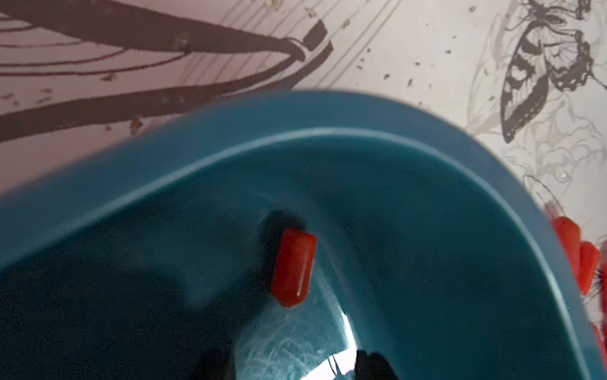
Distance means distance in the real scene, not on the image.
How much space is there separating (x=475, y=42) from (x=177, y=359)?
131 mm

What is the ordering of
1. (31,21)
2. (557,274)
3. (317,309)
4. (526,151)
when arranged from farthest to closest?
(526,151), (317,309), (31,21), (557,274)

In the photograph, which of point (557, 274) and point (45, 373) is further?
point (45, 373)

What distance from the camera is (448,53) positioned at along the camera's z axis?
142 mm

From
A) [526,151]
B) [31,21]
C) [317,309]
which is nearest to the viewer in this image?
[31,21]

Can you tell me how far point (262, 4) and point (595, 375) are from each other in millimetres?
104

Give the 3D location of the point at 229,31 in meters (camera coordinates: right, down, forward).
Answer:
(-0.020, -0.040, 0.110)

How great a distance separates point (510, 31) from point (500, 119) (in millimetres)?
31

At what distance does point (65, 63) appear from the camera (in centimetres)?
9.5

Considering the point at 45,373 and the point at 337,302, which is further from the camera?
the point at 337,302

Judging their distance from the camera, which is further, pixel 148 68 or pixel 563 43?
pixel 563 43

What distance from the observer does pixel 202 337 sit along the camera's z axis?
111 millimetres

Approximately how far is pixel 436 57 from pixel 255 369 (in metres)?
0.10

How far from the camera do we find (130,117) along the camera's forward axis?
102 millimetres

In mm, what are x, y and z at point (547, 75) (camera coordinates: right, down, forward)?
(94, -42, 162)

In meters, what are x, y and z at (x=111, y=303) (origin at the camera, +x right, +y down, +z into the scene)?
(-0.044, 0.024, 0.102)

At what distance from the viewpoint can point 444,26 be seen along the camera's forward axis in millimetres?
140

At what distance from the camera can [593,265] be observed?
0.17 meters

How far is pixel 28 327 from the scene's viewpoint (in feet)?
0.31

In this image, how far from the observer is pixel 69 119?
97mm

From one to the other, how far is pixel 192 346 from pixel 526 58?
0.478 ft

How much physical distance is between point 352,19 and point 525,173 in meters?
0.09

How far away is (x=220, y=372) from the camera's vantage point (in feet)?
0.30
